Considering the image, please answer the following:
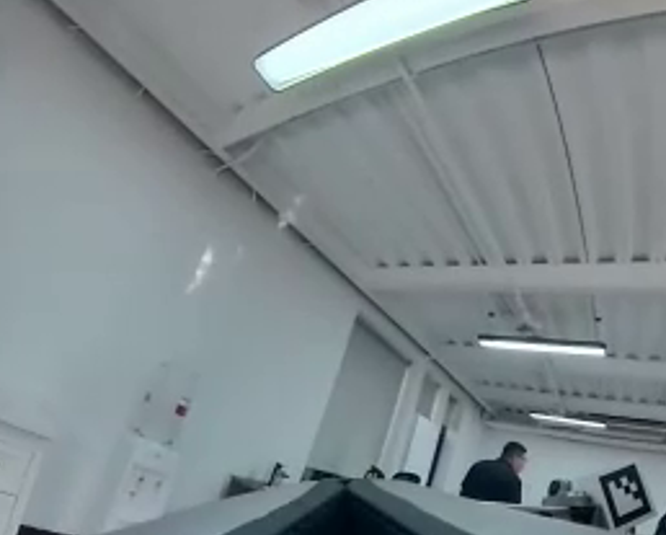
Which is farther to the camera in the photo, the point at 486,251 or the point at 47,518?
the point at 486,251

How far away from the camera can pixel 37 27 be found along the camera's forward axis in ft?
6.100

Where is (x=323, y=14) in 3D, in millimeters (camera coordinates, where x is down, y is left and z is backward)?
(-1245, 48, -1754)

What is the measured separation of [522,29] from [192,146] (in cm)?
223.7

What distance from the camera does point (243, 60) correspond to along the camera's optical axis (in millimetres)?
2184

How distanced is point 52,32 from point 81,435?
8.071 feet

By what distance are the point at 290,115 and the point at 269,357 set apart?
1.937 metres

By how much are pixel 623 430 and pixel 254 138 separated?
5.747 meters

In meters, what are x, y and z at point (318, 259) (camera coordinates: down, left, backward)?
(-0.074, 0.135, -3.686)

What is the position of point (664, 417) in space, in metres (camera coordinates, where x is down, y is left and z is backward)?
(1.916, -4.405, -3.982)

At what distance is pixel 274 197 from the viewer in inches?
121.00

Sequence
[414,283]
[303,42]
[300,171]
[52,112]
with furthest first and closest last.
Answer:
[414,283], [300,171], [52,112], [303,42]

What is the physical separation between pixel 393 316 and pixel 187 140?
9.316 ft

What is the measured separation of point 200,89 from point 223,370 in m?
2.020

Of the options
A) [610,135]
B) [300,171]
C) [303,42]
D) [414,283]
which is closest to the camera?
[303,42]

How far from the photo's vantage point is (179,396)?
6.851 ft

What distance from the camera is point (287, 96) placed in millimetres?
2204

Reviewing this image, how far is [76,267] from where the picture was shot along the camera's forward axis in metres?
2.074

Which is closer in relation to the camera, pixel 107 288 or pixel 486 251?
pixel 107 288

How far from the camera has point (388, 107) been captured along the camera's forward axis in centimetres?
215.4

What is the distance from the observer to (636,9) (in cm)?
102.8

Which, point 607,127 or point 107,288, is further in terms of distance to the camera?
point 107,288

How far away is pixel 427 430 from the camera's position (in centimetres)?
485.7
